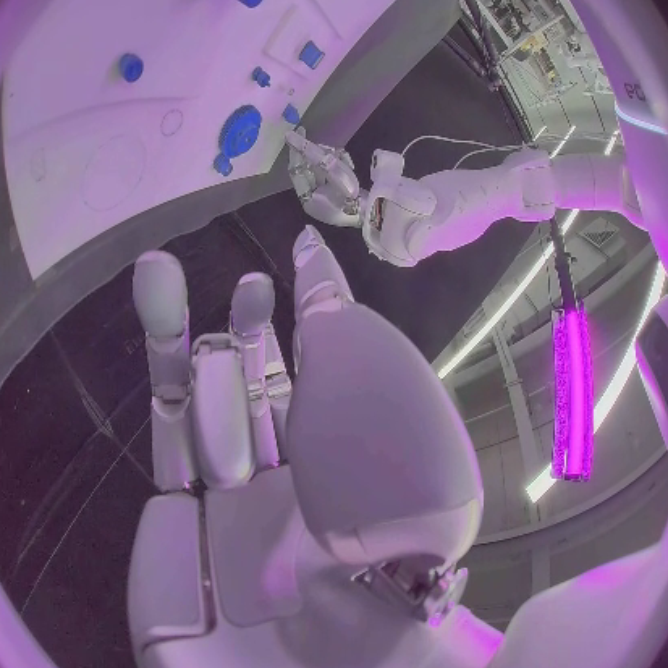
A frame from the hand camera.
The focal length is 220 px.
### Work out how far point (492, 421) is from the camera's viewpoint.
235.4 cm

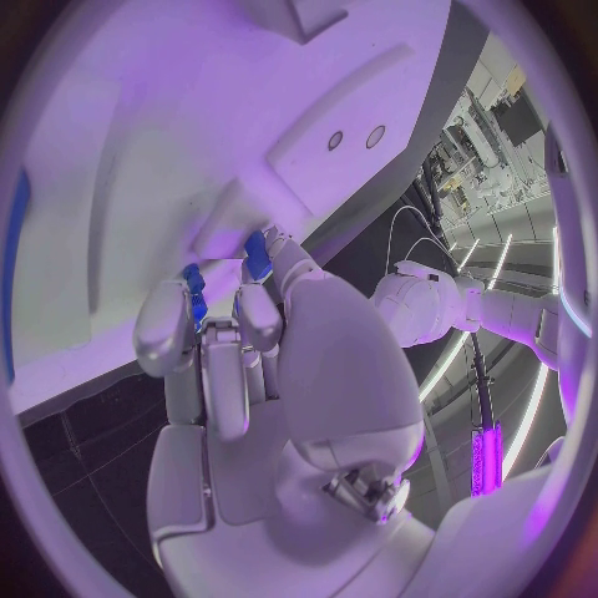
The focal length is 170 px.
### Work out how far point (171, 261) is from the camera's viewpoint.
9.5 cm

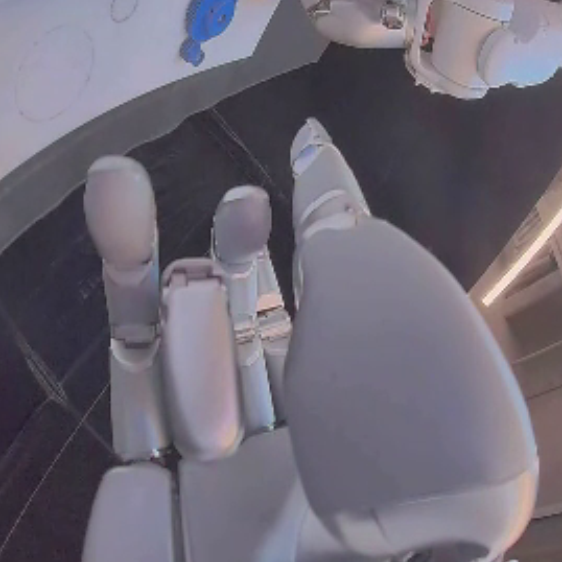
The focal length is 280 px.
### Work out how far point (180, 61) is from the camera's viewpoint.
26.5 cm

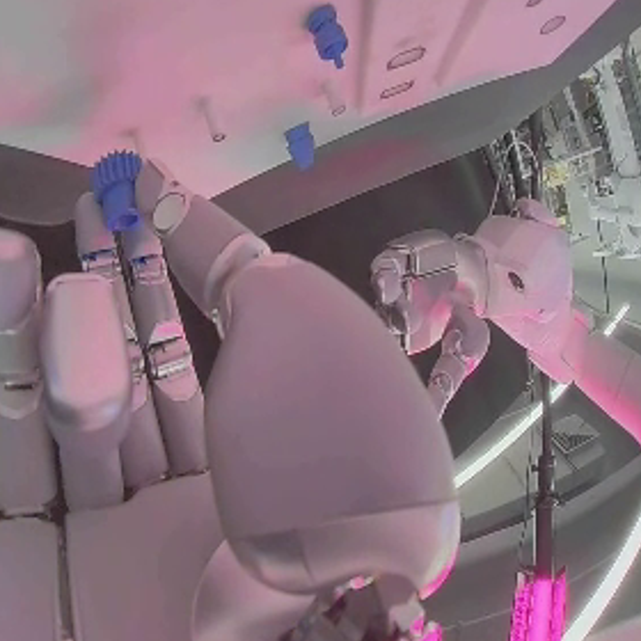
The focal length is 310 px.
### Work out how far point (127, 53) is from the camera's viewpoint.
8.2 cm

